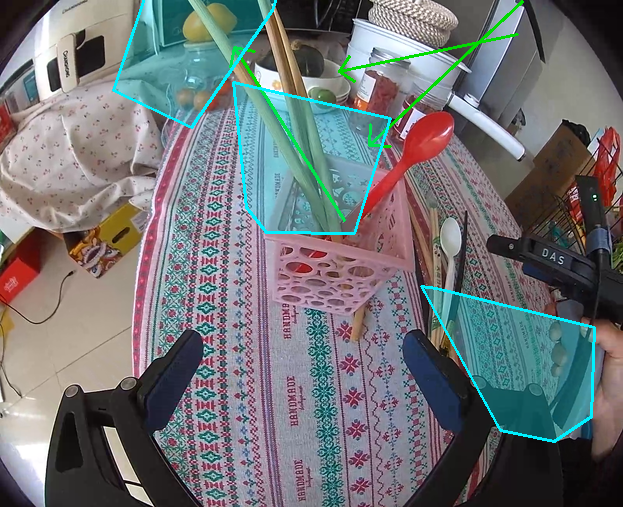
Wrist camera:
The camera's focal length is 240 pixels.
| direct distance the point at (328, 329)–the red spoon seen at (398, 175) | 13 centimetres |
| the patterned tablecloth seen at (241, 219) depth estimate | 23 centimetres |
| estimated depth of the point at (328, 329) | 19 centimetres |
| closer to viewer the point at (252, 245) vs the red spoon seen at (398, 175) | the red spoon seen at (398, 175) |
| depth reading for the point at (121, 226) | 44 centimetres |
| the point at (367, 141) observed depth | 33 centimetres |
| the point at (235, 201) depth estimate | 23 centimetres |
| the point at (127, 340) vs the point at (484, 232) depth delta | 13 centimetres |
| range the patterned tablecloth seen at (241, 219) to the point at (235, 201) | 2 centimetres |
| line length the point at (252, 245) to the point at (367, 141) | 25 centimetres |
